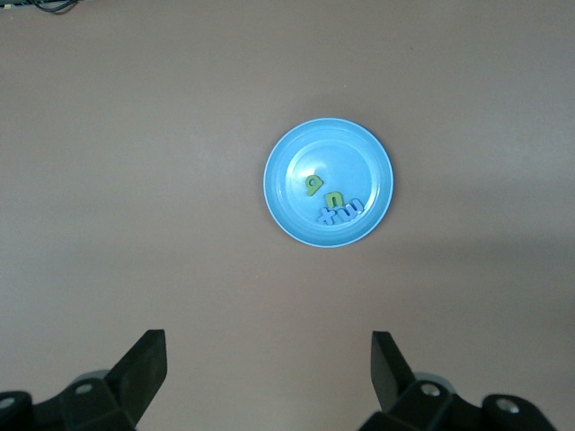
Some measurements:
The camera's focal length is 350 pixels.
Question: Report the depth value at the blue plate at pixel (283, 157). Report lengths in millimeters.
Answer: Close to 554 millimeters.

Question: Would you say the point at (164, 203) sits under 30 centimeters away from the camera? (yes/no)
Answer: No.

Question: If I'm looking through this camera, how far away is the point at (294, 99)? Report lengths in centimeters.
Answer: It's 55.4 centimeters away.

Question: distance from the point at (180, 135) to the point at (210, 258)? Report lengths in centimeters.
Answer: Approximately 21.8 centimeters.

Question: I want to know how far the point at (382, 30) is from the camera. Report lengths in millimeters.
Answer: Maybe 520 millimeters.

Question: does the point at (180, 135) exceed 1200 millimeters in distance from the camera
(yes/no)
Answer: No.

